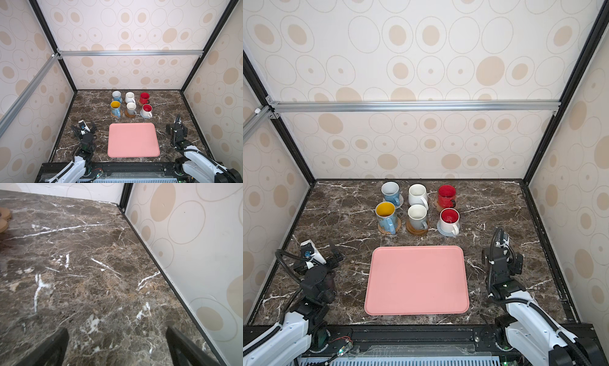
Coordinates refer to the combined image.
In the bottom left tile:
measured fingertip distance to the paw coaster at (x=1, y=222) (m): 0.34
